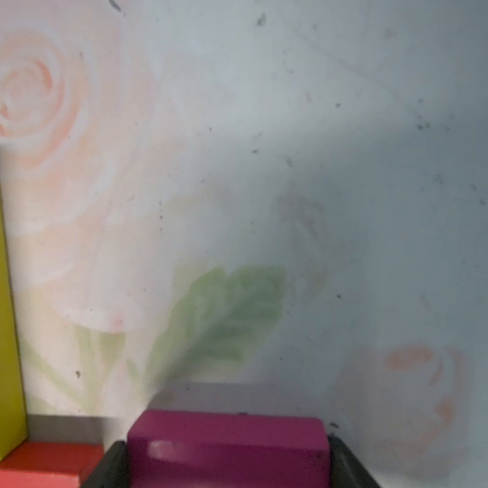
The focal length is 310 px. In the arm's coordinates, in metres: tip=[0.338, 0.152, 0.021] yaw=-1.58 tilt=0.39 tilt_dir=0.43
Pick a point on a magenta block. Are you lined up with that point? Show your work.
Magenta block: at (228, 470)
Where the gripper would land: (217, 447)
Offset right in the picture ≈ 0.005 m
Offset up in the picture ≈ -0.001 m
Picture right, in the arm's axes = (cos(yaw), sin(yaw)) = (cos(-1.58), sin(-1.58)) = (-0.009, -1.000)
Picture up, in the arm's axes = (-sin(yaw), cos(yaw)) = (1.000, -0.009)
Move = offset right * picture right + offset up * picture up = 0.005 * (-0.009, -1.000) + (-0.001) * (1.000, -0.009) = (-0.001, -0.005) m
Target = tip + move = (0.338, 0.152) + (-0.001, -0.005) = (0.337, 0.147) m
Distance to move = sqrt((-0.001)^2 + (-0.005)^2) = 0.005 m
Lined up (within 0.02 m)? 0.005 < 0.02, so yes
